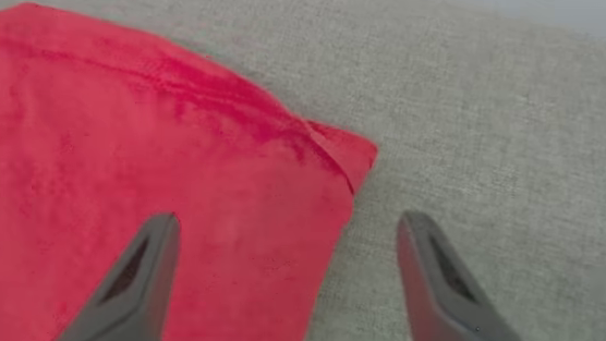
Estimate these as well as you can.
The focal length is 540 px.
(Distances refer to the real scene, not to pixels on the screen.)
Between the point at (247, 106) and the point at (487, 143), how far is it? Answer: Around 3.8 inches.
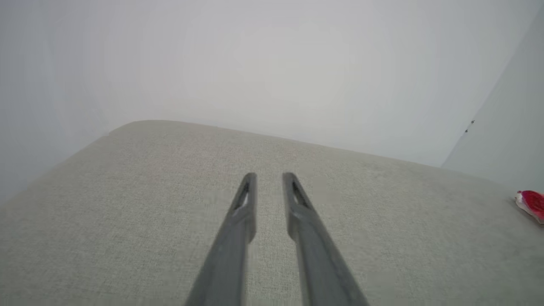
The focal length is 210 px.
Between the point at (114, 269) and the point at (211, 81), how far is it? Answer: Around 18.7 inches.
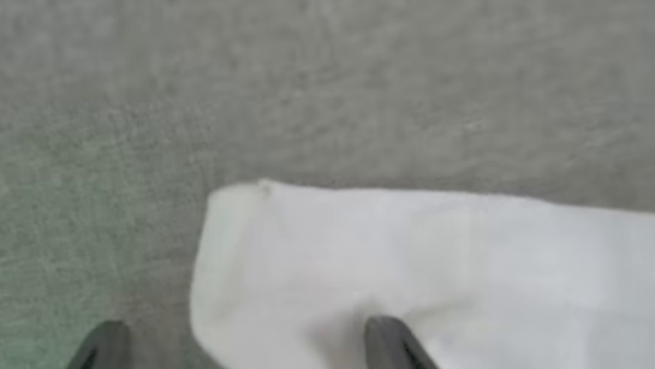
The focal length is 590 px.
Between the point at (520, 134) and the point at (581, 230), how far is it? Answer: Around 1.0 inches.
